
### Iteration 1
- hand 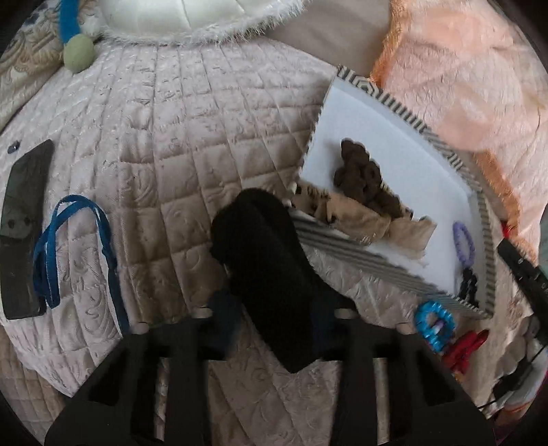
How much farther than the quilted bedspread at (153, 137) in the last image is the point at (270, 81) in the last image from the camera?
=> 6.6 centimetres
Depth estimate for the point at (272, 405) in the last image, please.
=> 9.8 centimetres

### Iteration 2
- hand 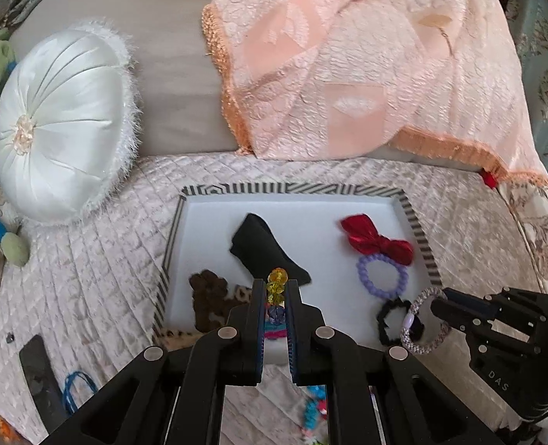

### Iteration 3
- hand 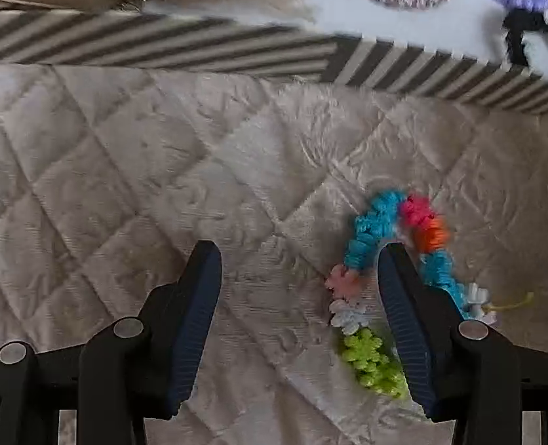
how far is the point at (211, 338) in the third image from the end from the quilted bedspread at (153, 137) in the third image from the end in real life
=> 15.1 centimetres
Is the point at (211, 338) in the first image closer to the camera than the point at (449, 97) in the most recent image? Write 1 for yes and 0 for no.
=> 1
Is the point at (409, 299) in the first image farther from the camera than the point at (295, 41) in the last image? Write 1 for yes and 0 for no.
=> 1
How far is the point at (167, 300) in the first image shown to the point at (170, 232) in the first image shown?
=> 4.2 centimetres
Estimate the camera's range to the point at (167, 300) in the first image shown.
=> 10.5 centimetres
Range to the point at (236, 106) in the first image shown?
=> 17.6 centimetres
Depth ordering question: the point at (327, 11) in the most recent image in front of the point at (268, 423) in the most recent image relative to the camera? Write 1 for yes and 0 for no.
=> 0
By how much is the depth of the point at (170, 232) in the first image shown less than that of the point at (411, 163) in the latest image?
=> 2.7 centimetres
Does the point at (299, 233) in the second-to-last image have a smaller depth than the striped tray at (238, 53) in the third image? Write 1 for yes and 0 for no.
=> 0
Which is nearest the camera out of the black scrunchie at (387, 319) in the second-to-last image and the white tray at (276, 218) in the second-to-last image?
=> the black scrunchie
